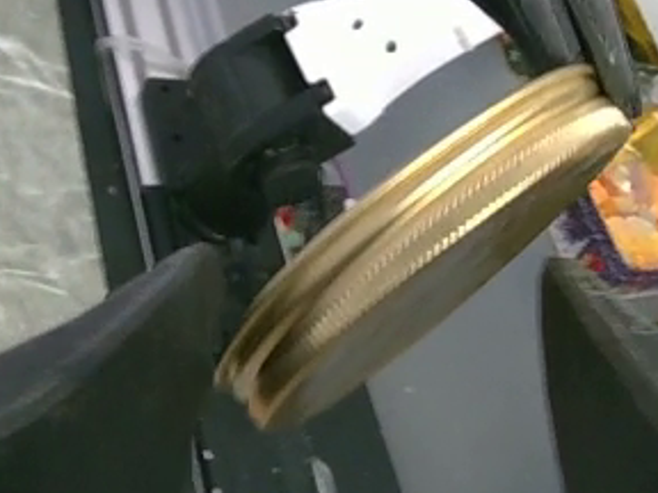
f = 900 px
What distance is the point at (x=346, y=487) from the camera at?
21.0 inches
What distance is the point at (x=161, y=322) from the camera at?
4.7 inches
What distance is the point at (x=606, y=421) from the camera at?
3.8 inches
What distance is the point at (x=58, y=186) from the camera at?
21.7 inches
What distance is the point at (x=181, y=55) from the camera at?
25.3 inches
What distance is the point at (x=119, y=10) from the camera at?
25.2 inches
